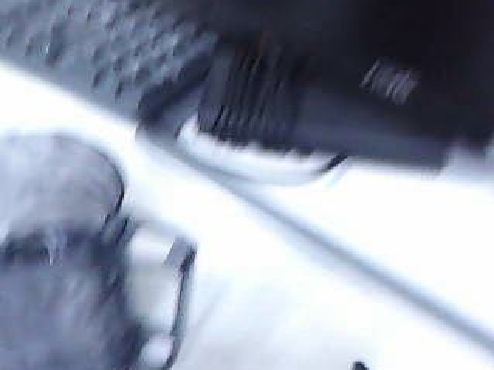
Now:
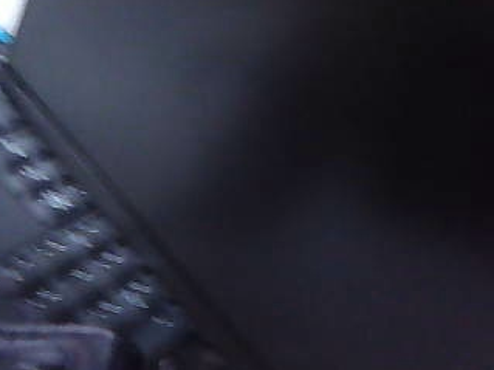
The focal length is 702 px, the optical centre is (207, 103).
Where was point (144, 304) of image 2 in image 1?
[175, 48]
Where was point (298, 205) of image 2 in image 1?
out of view
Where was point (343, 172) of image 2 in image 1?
out of view
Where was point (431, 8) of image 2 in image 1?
out of view
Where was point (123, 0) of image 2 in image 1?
out of view
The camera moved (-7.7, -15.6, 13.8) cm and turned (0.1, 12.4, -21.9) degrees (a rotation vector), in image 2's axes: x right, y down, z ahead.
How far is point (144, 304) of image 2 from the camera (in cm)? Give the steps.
Match in image 1: (175, 48)
Lens distortion: small
Corrected for the turn = (175, 48) rotated by (-0.1, -12.4, 21.9) degrees = (46, 10)
Disparity in y = 10 − 304 = -294 px
Pixels from centre = 10 − 103 = -93 px
Depth = (focal length × move down − pixels from centre × move ahead) / disparity = (702 × (-15.6) − (-93) × 13.8) / (-294) = (-10951.2 − (-1283.4)) / (-294) = -9667.8 / (-294) = 32.9 cm
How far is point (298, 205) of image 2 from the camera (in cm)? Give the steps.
Match in image 1: out of view, so can't triangulate
Estimated depth ≈ 21.4 cm
